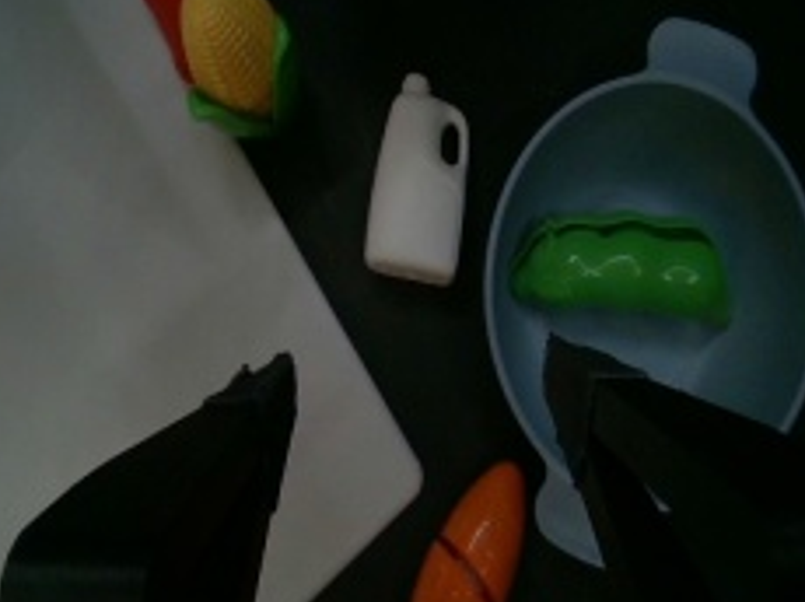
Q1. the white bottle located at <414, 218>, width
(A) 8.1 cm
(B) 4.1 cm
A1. B

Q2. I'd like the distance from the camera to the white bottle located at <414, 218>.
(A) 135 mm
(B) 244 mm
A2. B

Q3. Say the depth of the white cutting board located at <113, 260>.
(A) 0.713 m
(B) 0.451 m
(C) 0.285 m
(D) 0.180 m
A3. C

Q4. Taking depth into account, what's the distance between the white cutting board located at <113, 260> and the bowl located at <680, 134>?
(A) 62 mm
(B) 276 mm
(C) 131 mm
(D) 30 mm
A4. B

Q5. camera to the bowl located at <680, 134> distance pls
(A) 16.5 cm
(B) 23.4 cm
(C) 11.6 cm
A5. B

